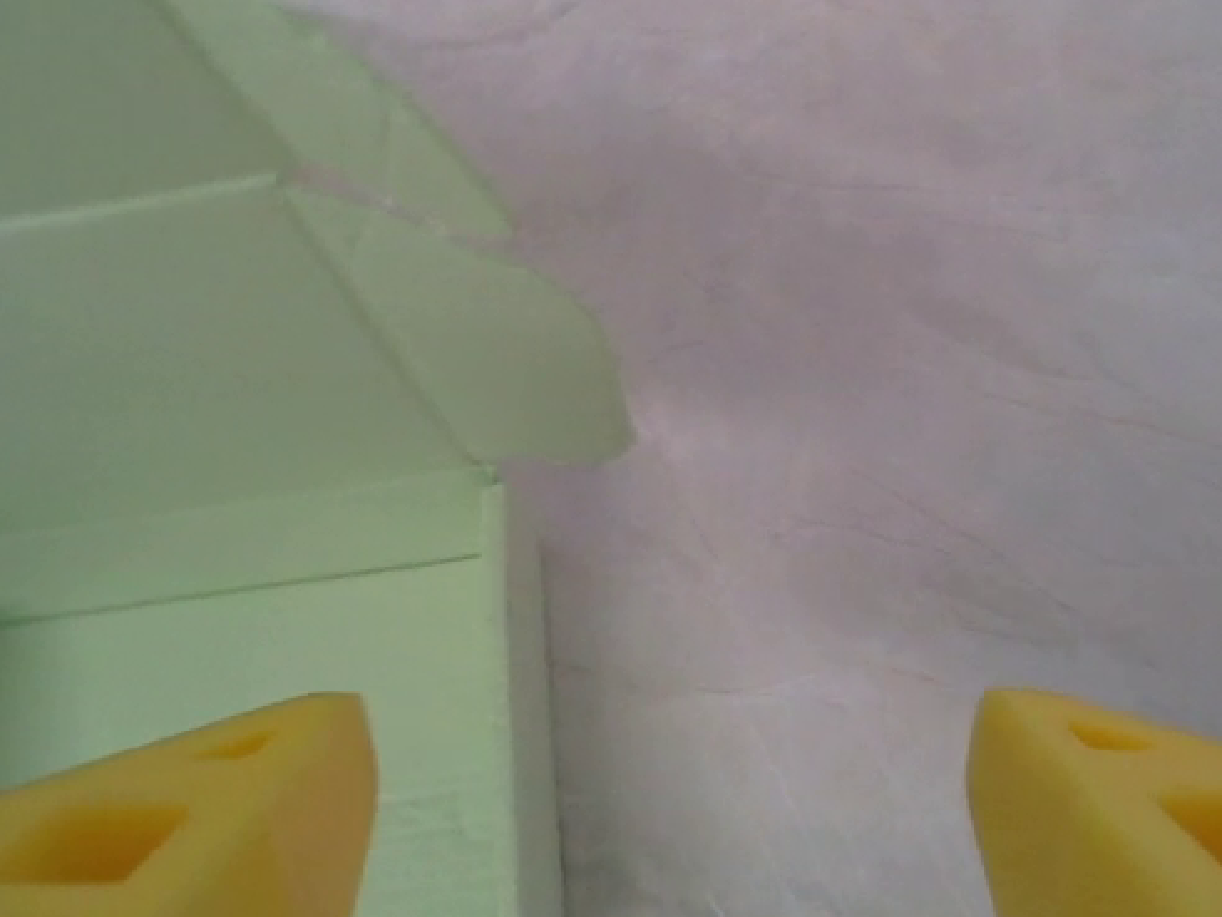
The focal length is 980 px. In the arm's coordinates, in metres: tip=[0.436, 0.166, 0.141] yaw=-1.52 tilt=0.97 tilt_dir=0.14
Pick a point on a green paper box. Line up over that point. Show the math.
Green paper box: pixel (204, 386)
Spot straight below the gripper: (748, 835)
Gap right in the picture ≈ -0.084 m
Gap up in the picture ≈ 0.065 m
Picture right, in the arm's axes = (cos(yaw), sin(yaw)) = (cos(-1.52), sin(-1.52)) = (0.051, -0.999)
Picture up, in the arm's axes = (-sin(yaw), cos(yaw)) = (0.999, 0.051)
Move = gap right × picture right + gap up × picture up = -0.084 × (0.051, -0.999) + 0.065 × (0.999, 0.051) = (0.061, 0.087) m
New position = tip + move = (0.436, 0.166) + (0.061, 0.087) = (0.497, 0.253) m
Distance to move = √(0.061² + 0.087²) = 0.106 m
Lined up to begin with (within 0.02 m)? 0.106 ≥ 0.02, so no
